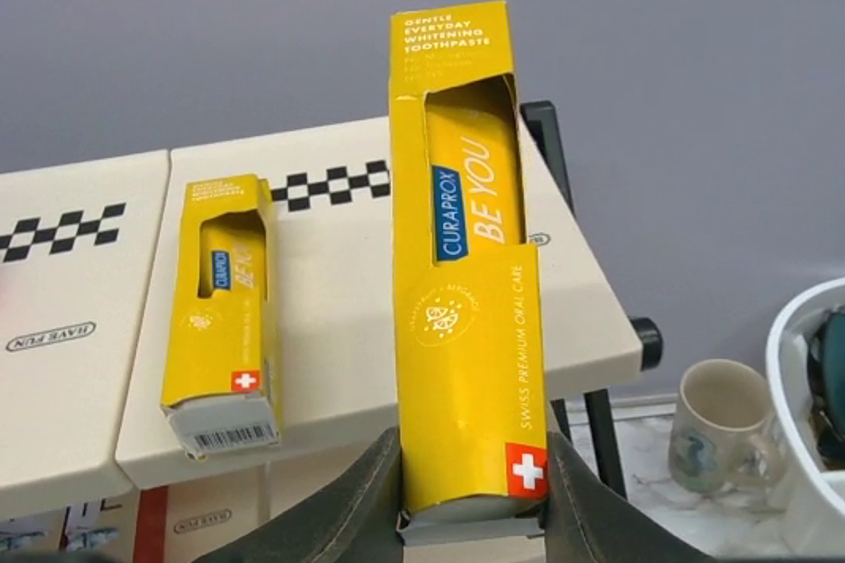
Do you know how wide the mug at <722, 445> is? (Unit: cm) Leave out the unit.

10.0

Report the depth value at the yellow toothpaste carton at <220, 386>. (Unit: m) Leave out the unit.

0.223

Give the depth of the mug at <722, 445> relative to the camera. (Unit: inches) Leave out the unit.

24.6

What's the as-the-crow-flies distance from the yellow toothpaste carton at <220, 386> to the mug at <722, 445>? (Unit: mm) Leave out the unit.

519

